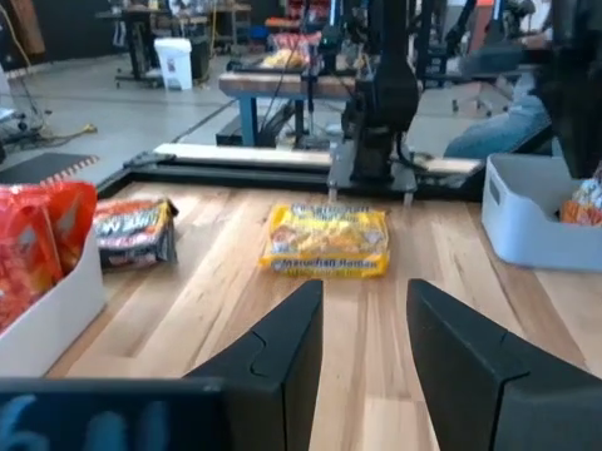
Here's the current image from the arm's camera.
Query: how much left or right till im lined up with the yellow packet near (329, 239)
(Unit: m)
Result: left: 0.016 m
Query: How far ahead along the tool axis is the yellow packet near (329, 239) from the TCP? (Unit: m)
Result: 0.297 m
